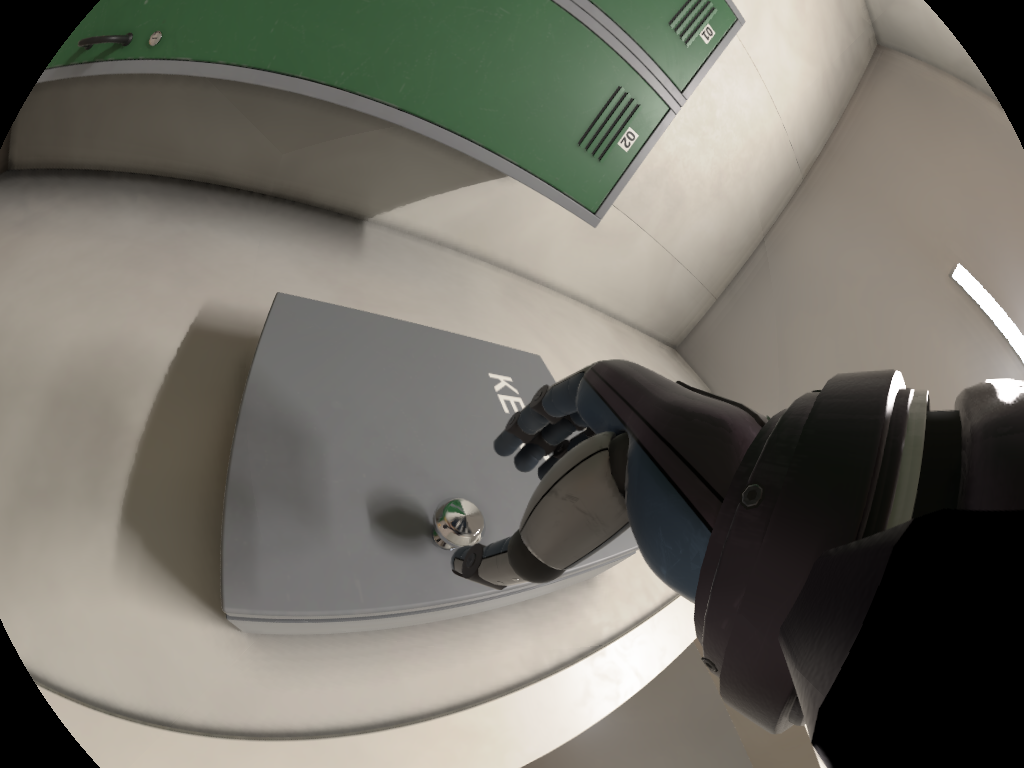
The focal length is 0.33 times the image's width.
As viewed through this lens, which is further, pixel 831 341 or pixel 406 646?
pixel 831 341

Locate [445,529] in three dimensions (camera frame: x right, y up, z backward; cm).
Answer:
(-3.8, -8.4, -18.1)

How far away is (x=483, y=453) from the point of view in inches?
11.22

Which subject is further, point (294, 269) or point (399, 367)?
point (294, 269)

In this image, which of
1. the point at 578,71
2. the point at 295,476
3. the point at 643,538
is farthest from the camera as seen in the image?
the point at 578,71

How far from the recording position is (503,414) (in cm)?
34.1

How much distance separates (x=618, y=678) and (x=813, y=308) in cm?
173.5

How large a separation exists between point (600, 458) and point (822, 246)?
1953 mm

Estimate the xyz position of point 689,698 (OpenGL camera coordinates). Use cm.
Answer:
(101.9, -180.5, -115.2)

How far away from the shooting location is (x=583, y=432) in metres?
0.17

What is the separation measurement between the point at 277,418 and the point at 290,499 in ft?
0.21

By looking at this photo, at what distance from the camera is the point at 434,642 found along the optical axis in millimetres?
215

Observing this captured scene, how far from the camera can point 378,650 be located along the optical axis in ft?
0.61

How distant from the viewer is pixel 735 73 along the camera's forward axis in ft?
2.21

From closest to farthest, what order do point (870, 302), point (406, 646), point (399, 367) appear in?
point (406, 646), point (399, 367), point (870, 302)

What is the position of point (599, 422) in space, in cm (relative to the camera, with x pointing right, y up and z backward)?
(2.5, -1.1, -9.3)

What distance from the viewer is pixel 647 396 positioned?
78 mm

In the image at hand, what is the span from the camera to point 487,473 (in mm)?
270

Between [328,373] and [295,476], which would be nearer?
[295,476]

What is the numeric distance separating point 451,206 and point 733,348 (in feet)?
4.90

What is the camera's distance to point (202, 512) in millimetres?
178

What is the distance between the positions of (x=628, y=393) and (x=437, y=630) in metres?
0.26

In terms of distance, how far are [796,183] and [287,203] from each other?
2232 mm
